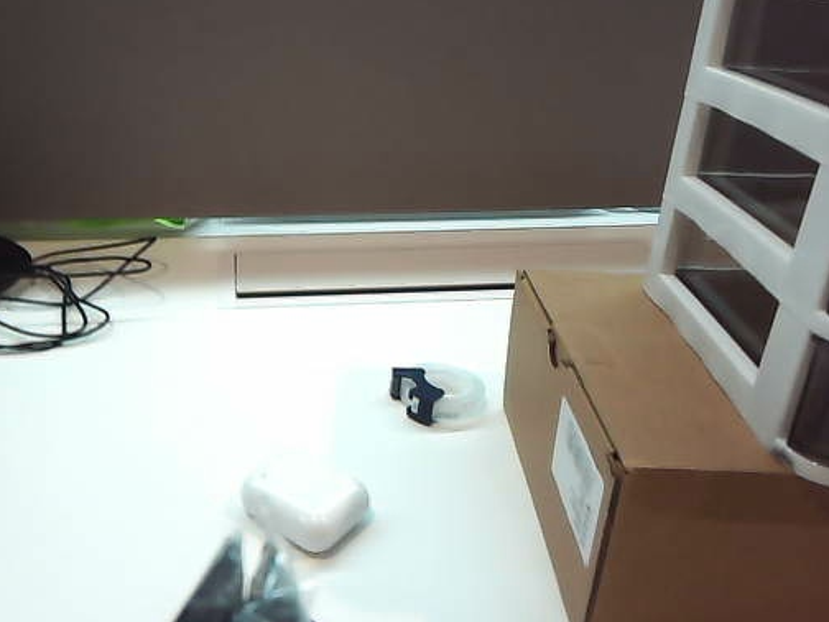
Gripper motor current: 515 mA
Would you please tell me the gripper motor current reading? The gripper motor current is 515 mA.
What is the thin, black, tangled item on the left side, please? It looks like a black cable or cord.
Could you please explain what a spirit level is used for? A spirit level is used to check whether a surface is perfectly horizontal or vertical.
In this picture, the dark clip at (439, 394) is left of the gripper or right? right
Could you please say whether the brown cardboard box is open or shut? Shut
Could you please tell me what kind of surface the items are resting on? A white tabletop
